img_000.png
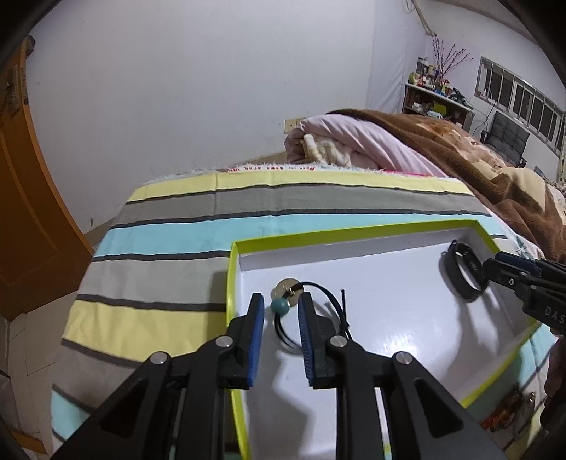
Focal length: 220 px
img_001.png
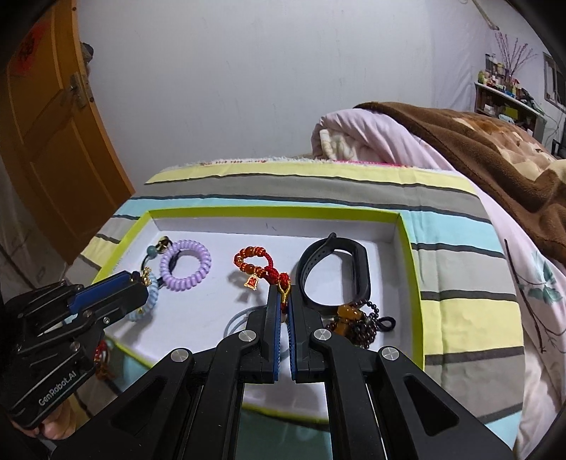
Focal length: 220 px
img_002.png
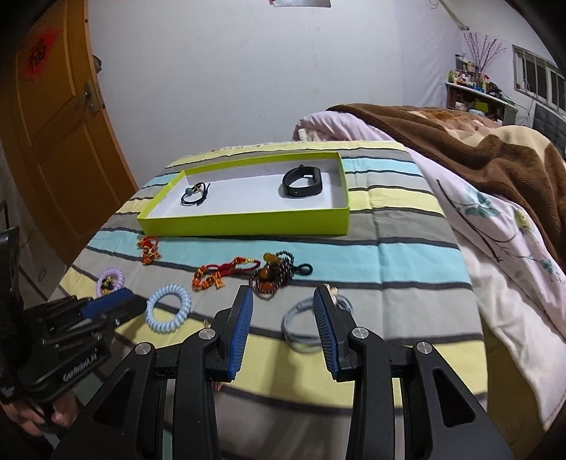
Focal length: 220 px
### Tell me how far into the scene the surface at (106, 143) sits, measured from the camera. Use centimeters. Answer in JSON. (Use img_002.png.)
{"value_cm": 72.1}

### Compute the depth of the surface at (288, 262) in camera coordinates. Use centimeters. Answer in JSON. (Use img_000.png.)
{"value_cm": 17.3}

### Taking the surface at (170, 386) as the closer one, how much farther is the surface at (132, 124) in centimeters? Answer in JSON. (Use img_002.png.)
{"value_cm": 84.6}

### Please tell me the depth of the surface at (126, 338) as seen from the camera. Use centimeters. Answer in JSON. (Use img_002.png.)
{"value_cm": 16.0}

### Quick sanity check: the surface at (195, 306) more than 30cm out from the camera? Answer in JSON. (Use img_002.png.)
{"value": false}

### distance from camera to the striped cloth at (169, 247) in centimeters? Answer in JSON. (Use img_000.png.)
{"value_cm": 19.1}

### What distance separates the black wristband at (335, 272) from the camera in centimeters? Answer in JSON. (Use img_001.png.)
{"value_cm": 16.8}

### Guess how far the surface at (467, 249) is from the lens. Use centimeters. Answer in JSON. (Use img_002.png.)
{"value_cm": 29.1}

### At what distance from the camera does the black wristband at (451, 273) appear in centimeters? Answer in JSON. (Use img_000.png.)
{"value_cm": 15.9}

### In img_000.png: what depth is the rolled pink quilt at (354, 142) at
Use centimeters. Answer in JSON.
{"value_cm": 46.9}

